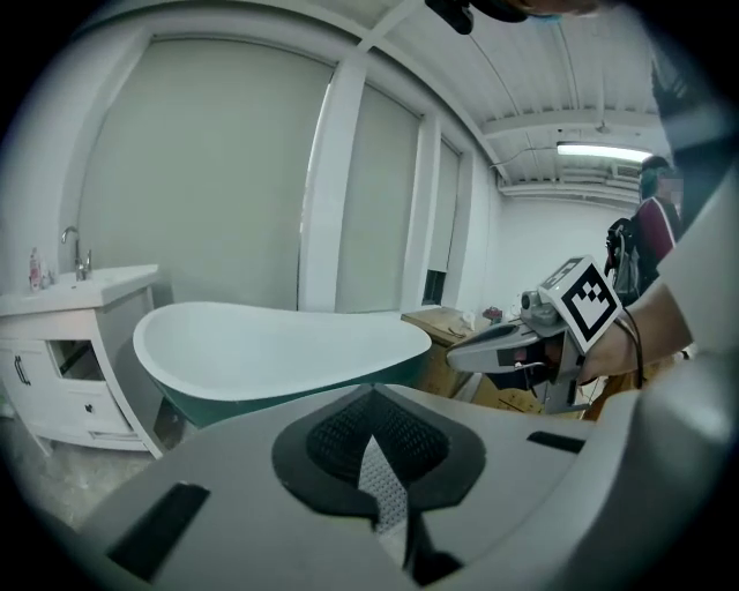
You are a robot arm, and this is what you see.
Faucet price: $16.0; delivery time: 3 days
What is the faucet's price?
$16.0
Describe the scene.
A white-walled room holds a freestanding bathtub with a green outside, next to a white sink cabinet with a faucet. Large windows are covered by pale blinds. On the right, a hand-held device with a black-and-white square marker is visible, and a person stands in the background.
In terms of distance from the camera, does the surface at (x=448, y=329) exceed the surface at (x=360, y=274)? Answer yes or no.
No.
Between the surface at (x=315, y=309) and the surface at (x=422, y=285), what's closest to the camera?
surface at (x=315, y=309)
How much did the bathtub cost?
Can't tell from the photo.
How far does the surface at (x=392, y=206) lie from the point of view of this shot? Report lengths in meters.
1.43
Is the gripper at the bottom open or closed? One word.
Closed
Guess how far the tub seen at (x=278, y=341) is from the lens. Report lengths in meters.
0.84
